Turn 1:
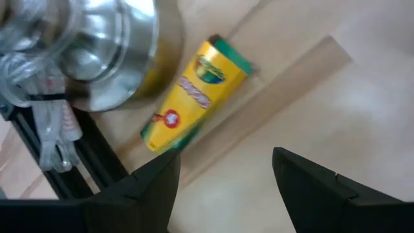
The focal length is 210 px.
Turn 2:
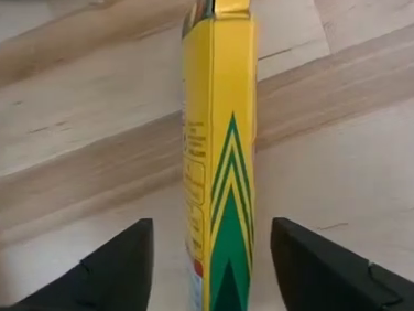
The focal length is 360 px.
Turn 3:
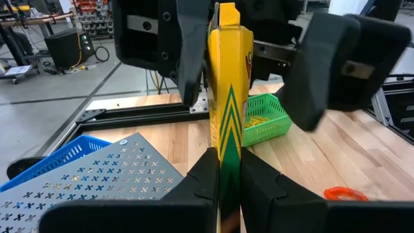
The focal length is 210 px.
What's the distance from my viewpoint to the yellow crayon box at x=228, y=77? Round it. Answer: Close to 8 centimeters.
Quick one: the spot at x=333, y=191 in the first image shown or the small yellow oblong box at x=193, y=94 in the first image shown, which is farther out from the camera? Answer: The small yellow oblong box at x=193, y=94 in the first image shown is farther.
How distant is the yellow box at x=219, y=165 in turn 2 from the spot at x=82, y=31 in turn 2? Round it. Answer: It's about 7 centimeters.
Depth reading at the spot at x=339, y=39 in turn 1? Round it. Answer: The depth is 14 centimeters.
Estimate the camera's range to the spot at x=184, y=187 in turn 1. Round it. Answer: It's 19 centimeters away.
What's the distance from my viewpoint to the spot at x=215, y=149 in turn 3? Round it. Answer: About 10 centimeters from the camera.
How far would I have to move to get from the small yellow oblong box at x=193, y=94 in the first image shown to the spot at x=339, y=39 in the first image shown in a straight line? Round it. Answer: Estimated: 10 centimeters.
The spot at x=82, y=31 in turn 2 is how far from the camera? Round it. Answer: Estimated at 12 centimeters.
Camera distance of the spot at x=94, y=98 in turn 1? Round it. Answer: Maybe 15 centimeters.
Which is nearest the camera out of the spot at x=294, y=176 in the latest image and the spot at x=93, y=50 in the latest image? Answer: It looks like the spot at x=294, y=176 in the latest image is nearer.
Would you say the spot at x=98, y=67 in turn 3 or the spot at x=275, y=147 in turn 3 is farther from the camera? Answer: Farther: the spot at x=98, y=67 in turn 3
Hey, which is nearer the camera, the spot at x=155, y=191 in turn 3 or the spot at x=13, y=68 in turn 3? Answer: the spot at x=155, y=191 in turn 3
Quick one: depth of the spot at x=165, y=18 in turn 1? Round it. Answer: I'd estimate 15 centimeters.
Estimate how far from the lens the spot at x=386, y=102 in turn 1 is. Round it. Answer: 13 centimeters from the camera.
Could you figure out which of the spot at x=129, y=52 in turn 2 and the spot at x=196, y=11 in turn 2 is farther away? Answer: The spot at x=129, y=52 in turn 2 is further.
